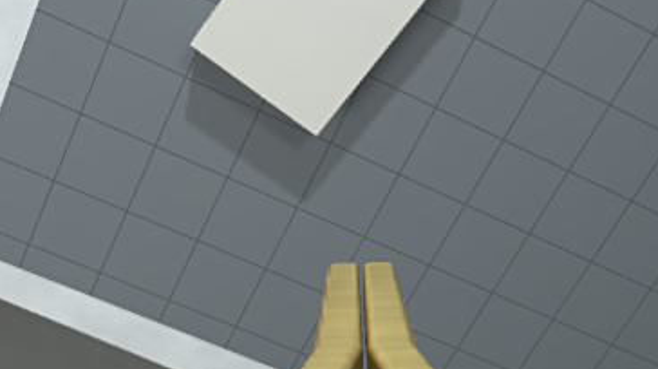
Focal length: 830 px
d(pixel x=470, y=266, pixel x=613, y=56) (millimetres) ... 140
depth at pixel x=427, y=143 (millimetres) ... 453
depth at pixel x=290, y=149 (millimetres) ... 452
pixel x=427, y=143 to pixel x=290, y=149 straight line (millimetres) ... 75
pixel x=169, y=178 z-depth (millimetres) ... 456
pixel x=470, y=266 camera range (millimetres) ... 482
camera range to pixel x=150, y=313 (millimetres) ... 486
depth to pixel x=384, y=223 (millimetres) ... 470
